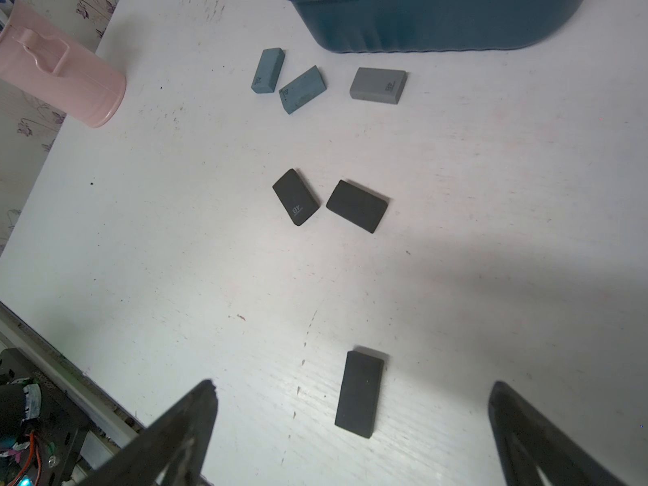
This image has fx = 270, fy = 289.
Measure the sideways offset of the black eraser near (300,205) from the jaws. Tell me briefly.
Best guess: 42 mm left.

Need to align with the dark eraser near (357,407): what's my horizontal and vertical correction? Tell me briefly.
It needs 5 mm right and 83 mm down.

Tell me the gap between the fingertips and the blue eraser near (270,63). Tell me briefly.
Close to 309 mm.

What's the remaining forward stroke to the dark eraser near (357,407)? Tell me briefly.
About 52 mm, forward only.

The black eraser near (300,205) — depth? Tell me briefly.
That's 232 mm.

Seen from my wrist camera, is the black eraser near (300,205) above or below my line, and how far? Tell me briefly.
That's 10 mm up, gripper frame.

